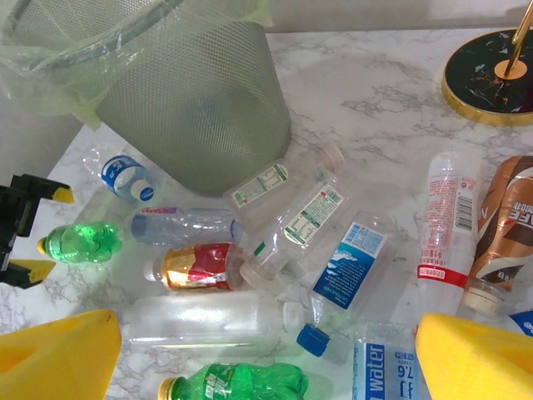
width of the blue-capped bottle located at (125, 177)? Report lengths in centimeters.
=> 6.0
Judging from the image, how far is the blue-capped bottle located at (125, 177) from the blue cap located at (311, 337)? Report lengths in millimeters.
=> 368
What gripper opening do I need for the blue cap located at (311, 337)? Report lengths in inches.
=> 1.2
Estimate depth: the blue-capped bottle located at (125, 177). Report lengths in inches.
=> 20.2
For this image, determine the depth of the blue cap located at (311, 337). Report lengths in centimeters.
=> 33.6
